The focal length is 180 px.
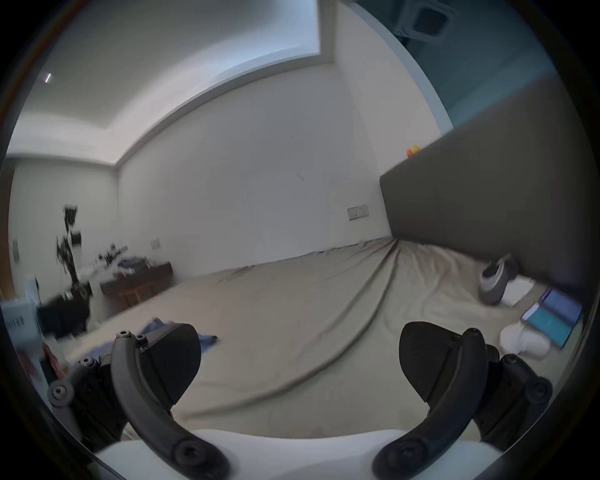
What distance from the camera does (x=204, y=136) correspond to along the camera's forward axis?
56.22 inches

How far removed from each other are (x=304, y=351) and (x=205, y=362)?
10.63 inches

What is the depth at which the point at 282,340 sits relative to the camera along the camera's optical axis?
0.425 meters

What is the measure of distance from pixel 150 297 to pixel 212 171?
1.455 m

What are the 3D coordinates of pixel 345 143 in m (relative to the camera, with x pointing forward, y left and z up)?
(1.335, -0.384, 0.826)

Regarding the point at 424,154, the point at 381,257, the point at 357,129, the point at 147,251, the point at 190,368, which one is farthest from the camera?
the point at 147,251

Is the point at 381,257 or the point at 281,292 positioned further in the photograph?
the point at 381,257

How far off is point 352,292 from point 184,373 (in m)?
0.607

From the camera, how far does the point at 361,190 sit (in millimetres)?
1375

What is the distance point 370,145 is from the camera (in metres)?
1.313

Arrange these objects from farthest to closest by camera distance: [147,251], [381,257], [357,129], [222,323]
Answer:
[147,251] > [357,129] > [381,257] > [222,323]

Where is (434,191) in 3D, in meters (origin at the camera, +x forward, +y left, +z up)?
(0.641, -0.616, 0.223)

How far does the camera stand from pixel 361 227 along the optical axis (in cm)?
141.5

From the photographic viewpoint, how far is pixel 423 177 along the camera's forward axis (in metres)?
0.695

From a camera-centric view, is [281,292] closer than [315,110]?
Yes

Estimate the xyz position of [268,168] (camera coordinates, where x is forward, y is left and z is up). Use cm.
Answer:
(142.5, 26.6, 61.4)

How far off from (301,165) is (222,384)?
1473 millimetres

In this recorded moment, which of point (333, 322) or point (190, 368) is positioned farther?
point (333, 322)

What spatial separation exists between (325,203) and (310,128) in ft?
2.269

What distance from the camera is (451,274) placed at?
46.2 cm

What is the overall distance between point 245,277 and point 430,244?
1186 millimetres

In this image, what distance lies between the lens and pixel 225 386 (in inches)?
10.67

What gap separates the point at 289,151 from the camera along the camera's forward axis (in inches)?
54.78
